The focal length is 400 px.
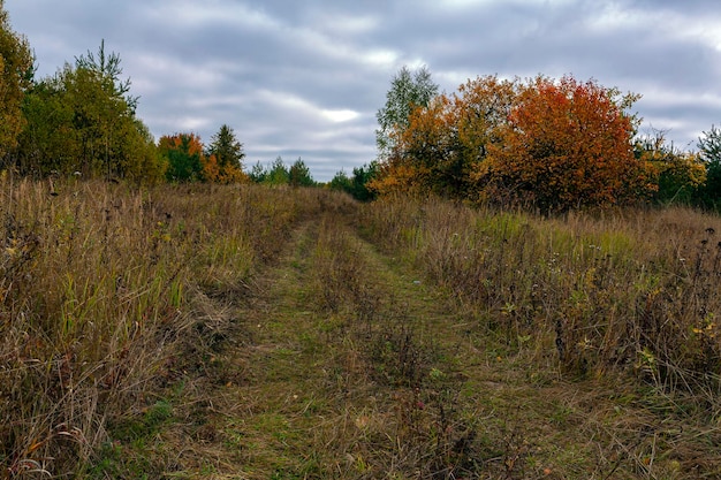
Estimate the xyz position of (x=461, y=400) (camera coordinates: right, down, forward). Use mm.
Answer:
(681, 1081, 2719)

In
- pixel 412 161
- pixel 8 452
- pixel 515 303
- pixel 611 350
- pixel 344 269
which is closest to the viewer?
pixel 8 452

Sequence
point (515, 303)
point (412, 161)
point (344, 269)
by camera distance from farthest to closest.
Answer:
point (412, 161) > point (344, 269) > point (515, 303)

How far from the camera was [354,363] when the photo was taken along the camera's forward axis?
3088mm

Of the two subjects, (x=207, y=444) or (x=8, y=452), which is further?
(x=207, y=444)

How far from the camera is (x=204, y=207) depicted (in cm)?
766

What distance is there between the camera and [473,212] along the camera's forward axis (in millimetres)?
9078

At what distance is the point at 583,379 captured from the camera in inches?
121

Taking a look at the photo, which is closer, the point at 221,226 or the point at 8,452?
the point at 8,452

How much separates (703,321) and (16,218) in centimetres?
535

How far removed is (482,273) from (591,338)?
195 cm

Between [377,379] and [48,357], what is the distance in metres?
2.00

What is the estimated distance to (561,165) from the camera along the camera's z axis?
1090 cm

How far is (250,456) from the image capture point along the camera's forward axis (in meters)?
2.12

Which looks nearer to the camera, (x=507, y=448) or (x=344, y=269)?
(x=507, y=448)

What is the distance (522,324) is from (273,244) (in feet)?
17.6

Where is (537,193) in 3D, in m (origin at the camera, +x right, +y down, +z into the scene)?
(5.03, -1.31, 11.45)

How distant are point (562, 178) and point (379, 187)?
35.1ft

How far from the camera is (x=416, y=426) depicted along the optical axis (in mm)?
2256

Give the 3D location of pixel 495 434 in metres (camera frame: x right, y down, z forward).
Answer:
(0.78, 1.12, 2.32)

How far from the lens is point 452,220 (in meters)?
8.13

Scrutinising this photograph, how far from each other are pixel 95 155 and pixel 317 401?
380 inches

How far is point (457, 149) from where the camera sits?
56.6ft
